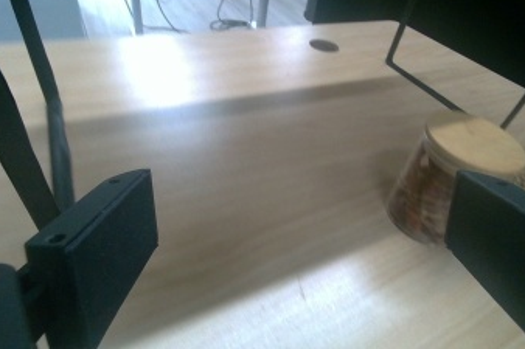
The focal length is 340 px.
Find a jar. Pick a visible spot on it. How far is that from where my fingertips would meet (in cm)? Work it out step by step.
Where the fingertips would meet: pixel (300, 185), depth ≈ 11.4 cm
Jar: pixel (465, 143), depth ≈ 21.1 cm
Forward = object depth − fingertip depth = 21.1 − 11.4 = 9.7 cm
Right of the fingertips ≈ 11.2 cm
Down from the fingertips ≈ -2.0 cm
Straight-line distance = √(forward² + right² + down²) = √(9.7² + 11.2² + (-2.0)²) = 15.0 cm
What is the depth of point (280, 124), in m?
0.337
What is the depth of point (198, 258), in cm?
21.3
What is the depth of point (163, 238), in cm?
22.0
